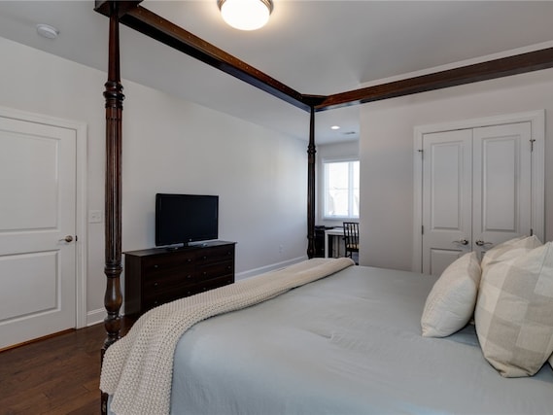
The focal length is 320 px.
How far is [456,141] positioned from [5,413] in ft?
13.0

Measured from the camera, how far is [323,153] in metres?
6.91

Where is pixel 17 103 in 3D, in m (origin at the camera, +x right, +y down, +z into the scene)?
(-2.20, -0.89, 2.74)

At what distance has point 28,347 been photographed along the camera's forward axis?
8.90ft

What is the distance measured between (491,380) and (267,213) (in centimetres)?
478

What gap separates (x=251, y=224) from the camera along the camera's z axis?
5257 mm

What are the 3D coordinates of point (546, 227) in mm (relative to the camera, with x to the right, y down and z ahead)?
(2246, 170, 2632)

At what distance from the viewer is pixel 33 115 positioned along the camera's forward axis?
2812 mm

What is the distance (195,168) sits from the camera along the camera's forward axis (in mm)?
4317

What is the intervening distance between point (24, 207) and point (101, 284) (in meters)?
1.01

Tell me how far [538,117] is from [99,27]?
364cm

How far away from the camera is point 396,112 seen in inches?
133

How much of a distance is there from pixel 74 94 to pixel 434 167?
11.8 feet

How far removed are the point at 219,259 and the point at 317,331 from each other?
296 cm

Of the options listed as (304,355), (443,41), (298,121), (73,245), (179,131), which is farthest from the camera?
(298,121)

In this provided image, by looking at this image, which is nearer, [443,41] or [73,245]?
[443,41]

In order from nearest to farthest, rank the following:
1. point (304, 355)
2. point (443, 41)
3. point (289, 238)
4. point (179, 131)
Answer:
point (304, 355)
point (443, 41)
point (179, 131)
point (289, 238)

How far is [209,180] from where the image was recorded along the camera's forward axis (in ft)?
14.8

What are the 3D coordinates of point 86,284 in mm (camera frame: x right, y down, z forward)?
(-1875, 760, 3173)

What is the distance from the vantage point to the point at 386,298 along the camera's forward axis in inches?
67.6

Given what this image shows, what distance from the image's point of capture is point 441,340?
118 centimetres

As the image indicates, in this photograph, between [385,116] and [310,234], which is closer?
[310,234]

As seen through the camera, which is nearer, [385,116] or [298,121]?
[385,116]
